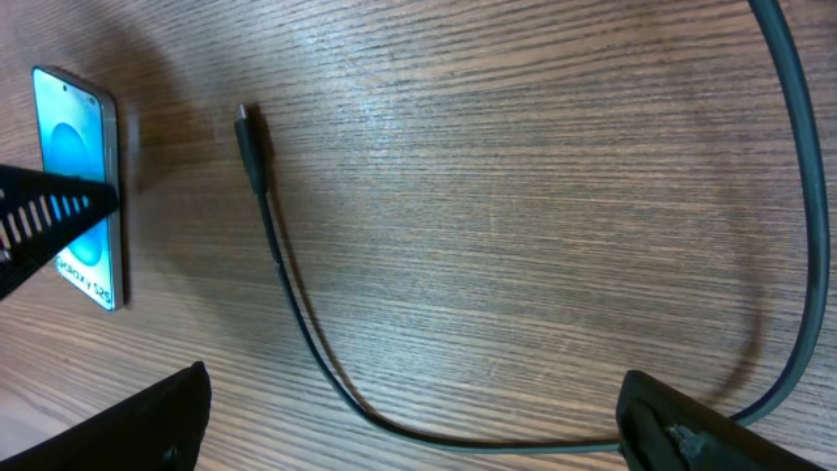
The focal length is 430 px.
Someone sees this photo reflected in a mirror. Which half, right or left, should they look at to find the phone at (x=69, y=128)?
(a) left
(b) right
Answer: b
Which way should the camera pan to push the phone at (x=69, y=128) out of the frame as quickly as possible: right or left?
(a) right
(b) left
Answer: a
